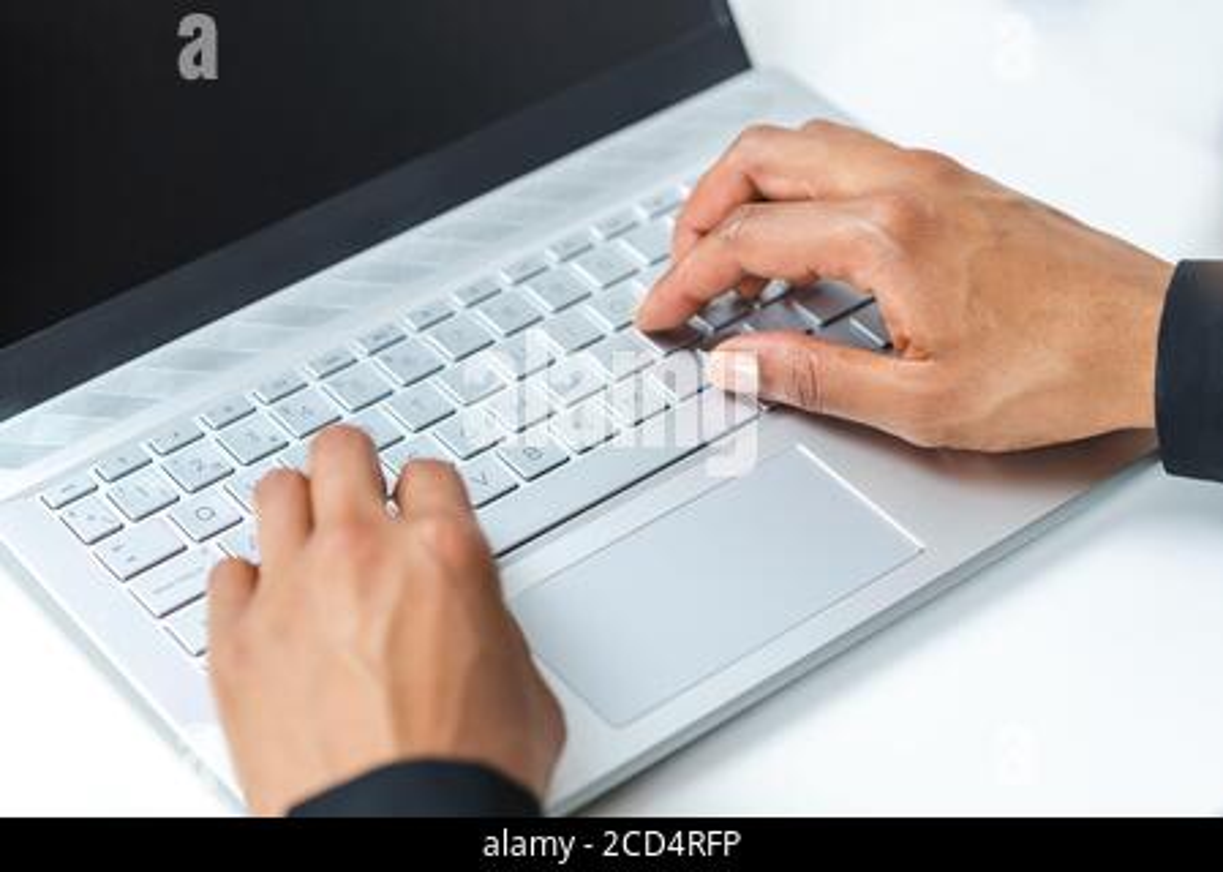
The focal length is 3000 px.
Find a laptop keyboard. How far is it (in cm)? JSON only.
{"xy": [458, 407], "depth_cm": 89.2}
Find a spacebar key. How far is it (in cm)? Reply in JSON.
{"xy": [611, 470], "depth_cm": 87.8}
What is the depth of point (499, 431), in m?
0.88
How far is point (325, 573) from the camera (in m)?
0.78
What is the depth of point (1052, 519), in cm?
87.7
